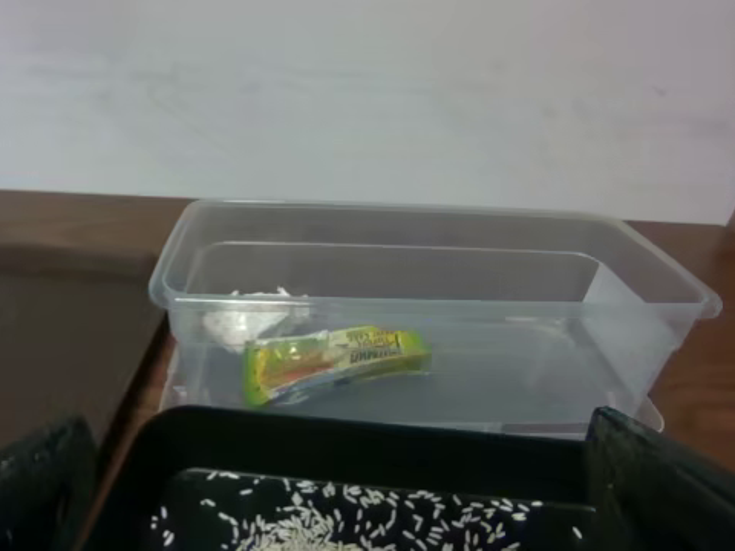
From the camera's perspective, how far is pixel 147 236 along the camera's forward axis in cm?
49.9

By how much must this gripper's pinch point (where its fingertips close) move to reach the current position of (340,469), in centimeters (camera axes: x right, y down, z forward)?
(-0.7, 7.2, 17.8)

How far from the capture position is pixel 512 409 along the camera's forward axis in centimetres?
32.7

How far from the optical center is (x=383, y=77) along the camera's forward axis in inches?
21.32

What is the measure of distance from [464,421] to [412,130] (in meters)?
0.367

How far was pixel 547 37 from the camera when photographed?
53.6 cm

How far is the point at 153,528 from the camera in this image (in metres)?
0.239

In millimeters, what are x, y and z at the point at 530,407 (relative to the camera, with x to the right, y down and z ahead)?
(105, 86, 330)

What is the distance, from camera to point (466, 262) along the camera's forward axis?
0.392 metres

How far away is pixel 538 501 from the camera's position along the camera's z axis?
279 mm

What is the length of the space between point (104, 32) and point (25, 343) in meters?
0.339

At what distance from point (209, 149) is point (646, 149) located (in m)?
0.516

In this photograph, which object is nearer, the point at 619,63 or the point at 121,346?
the point at 121,346

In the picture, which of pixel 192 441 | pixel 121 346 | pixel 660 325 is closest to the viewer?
pixel 192 441

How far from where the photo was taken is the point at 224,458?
26.8cm

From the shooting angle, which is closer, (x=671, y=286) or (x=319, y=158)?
(x=671, y=286)

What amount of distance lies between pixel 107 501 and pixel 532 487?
214 mm

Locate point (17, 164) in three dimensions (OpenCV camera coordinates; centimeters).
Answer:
(-41.3, -13.1, 55.2)

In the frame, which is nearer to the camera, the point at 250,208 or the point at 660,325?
the point at 660,325

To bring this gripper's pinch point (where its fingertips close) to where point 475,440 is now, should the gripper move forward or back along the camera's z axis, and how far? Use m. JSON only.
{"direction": "forward", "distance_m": 0.171}

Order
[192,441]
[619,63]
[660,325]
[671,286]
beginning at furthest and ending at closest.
1. [619,63]
2. [671,286]
3. [660,325]
4. [192,441]

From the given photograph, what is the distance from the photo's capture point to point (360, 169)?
0.592 metres

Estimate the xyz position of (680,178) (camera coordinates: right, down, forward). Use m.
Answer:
(0.382, -0.119, 0.634)

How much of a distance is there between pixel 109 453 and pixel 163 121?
1.300 ft

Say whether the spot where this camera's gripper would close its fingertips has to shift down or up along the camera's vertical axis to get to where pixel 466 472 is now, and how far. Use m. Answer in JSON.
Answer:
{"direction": "down", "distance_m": 0.072}

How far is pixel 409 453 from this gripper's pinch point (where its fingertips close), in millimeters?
187

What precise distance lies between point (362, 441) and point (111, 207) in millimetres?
442
